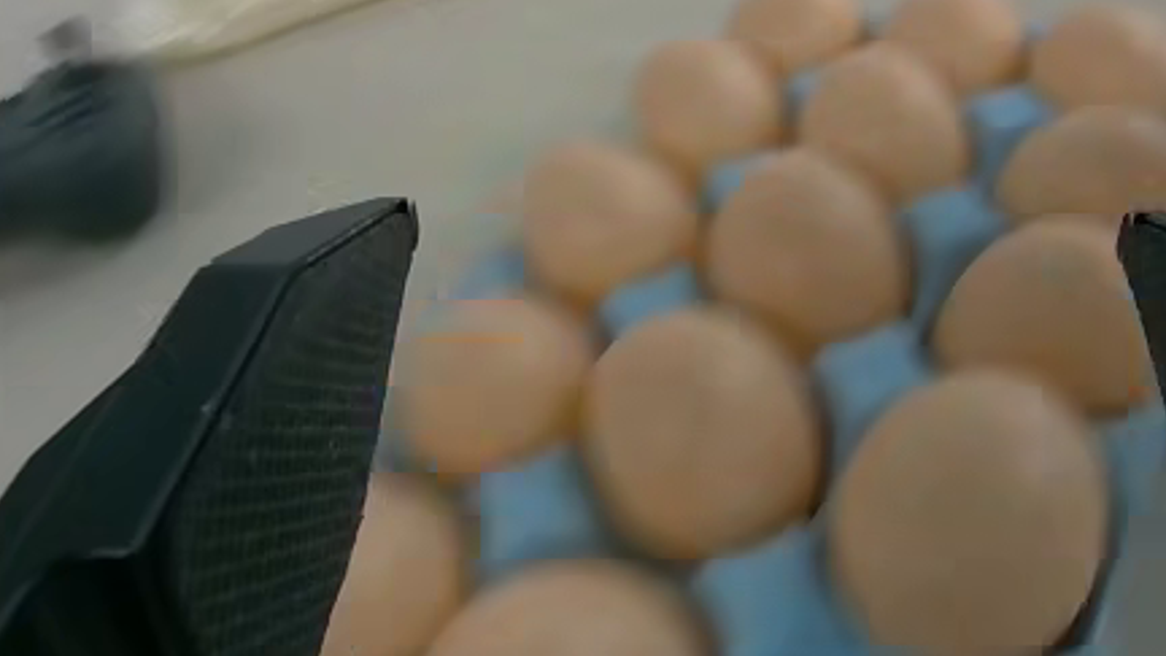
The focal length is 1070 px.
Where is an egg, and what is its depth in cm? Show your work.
Position in the image: (970, 533)
Edge pixels: (896, 650), (1053, 394)
Span in the image = sqrt((1053 - 896)**2 + (650 - 394)**2) = 300 px
Actual span ~ 4.6 cm
Distance = focal length * actual span / span in the image = 1070 * 4.6 / 300 = 16.4 cm
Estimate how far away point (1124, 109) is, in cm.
22.6
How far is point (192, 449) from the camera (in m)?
0.061
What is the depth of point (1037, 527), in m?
0.148
